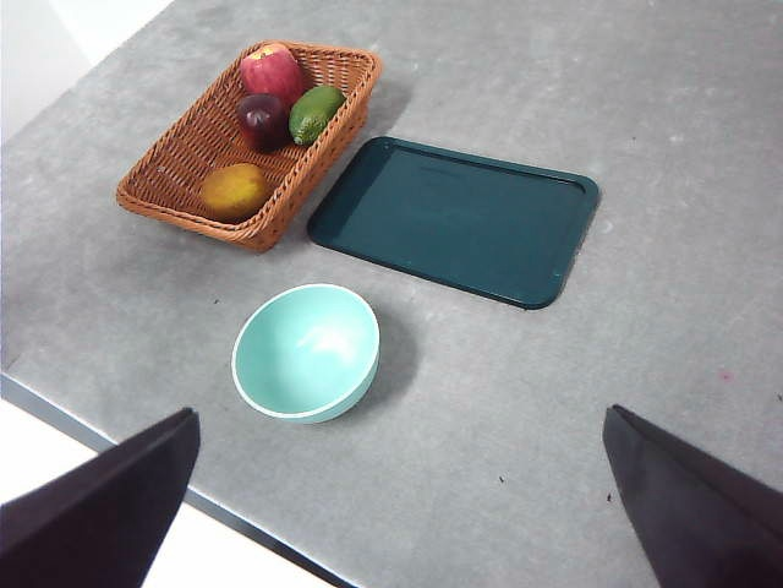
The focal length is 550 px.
**Which is physically smaller: the dark purple fruit at (x=262, y=113), or the dark tray at (x=480, y=226)?**
The dark purple fruit

**Is the dark tray at (x=480, y=226) on the right-hand or left-hand side of the dark purple fruit at (x=262, y=113) in this picture?**
Right

**Left or right: which way does the dark tray at (x=480, y=226) travel to reach the green fruit at (x=319, y=103) in this shot?**
Left

**If the dark tray at (x=480, y=226) were picked up and set down at the red apple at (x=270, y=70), which way would it have moved across the image: left or right?**
Left

**Looking from the green fruit at (x=319, y=103) in the image, is the dark tray at (x=480, y=226) up or down?**
Down

